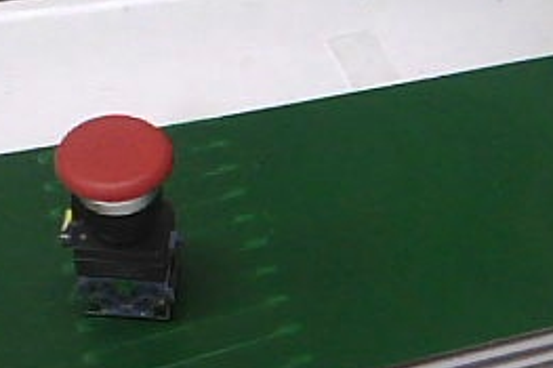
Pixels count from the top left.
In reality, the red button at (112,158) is 0.037 meters wide.
